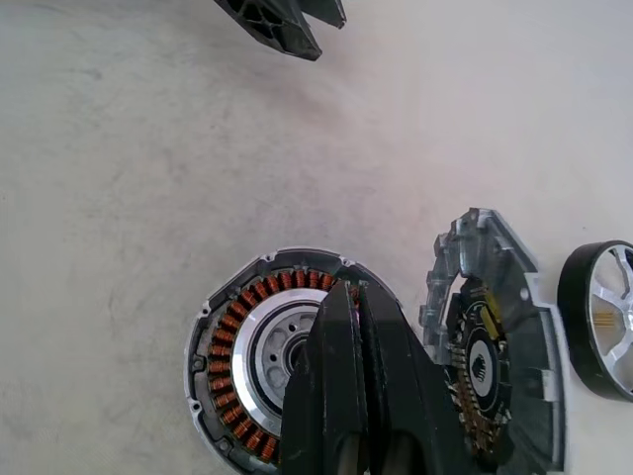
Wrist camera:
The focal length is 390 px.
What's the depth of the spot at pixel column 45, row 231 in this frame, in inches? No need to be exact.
7 in
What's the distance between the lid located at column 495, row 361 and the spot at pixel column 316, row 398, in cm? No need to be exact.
7 cm
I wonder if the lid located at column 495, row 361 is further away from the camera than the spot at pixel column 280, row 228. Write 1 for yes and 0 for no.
0
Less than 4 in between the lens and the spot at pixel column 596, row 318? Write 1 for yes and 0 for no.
0
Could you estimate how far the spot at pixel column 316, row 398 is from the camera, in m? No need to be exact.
0.06 m
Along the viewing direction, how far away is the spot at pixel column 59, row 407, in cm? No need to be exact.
15 cm
